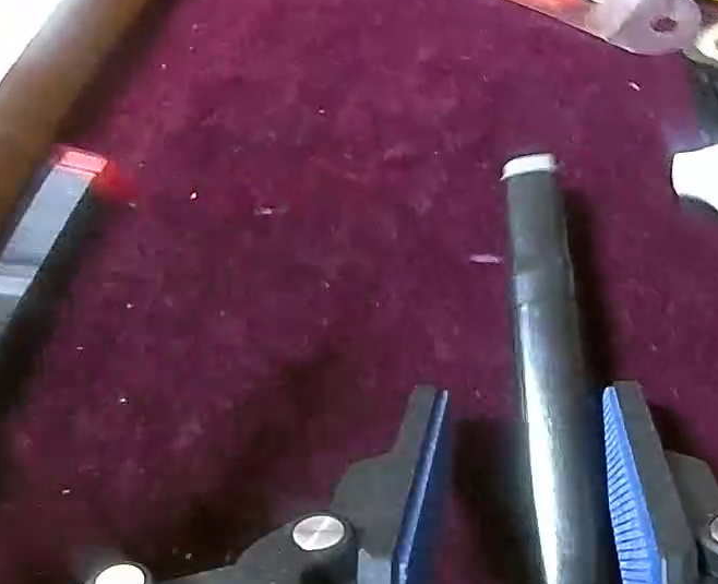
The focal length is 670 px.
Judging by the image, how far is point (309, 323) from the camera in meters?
0.158

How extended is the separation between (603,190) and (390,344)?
60mm

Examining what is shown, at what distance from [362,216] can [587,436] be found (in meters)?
0.080

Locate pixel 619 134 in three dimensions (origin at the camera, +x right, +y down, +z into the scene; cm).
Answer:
(6.2, -3.8, 15.0)

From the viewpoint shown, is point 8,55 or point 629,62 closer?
point 629,62

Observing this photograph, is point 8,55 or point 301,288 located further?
point 8,55

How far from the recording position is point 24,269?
115 millimetres

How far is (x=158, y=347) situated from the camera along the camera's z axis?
17.2 centimetres

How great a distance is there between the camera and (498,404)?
13.3 cm

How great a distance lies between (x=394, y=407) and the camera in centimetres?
14.1

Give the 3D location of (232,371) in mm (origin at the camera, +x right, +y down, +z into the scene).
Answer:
(-31, 19, 160)

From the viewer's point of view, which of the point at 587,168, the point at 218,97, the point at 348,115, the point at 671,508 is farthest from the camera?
the point at 218,97

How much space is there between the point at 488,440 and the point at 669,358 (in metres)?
0.040

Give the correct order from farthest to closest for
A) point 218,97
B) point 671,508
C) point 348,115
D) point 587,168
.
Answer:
point 218,97 → point 348,115 → point 587,168 → point 671,508

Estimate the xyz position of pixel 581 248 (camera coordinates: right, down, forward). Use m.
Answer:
(0.048, -0.009, 0.141)

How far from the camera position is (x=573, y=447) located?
4.36 inches

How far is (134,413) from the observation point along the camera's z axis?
16.5 cm

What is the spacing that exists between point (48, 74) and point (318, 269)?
5.94 inches

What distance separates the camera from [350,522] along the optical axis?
0.289 feet

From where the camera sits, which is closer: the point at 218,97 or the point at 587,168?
the point at 587,168

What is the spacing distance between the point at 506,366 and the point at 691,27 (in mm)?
106

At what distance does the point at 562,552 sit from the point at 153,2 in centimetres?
25.9

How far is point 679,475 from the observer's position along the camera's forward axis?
88mm
